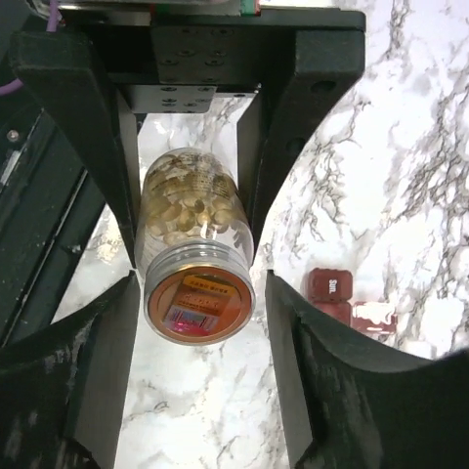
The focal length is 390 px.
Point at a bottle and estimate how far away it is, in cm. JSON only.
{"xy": [192, 236], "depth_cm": 14.1}
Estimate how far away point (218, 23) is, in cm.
10.2
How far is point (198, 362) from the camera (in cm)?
35.9
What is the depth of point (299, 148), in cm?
14.5
